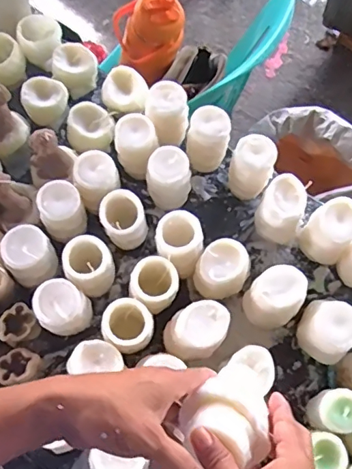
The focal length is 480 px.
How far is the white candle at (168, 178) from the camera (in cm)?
72.7
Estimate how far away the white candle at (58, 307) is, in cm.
63.8
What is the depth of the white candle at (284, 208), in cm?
70.2
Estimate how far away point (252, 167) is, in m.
0.713
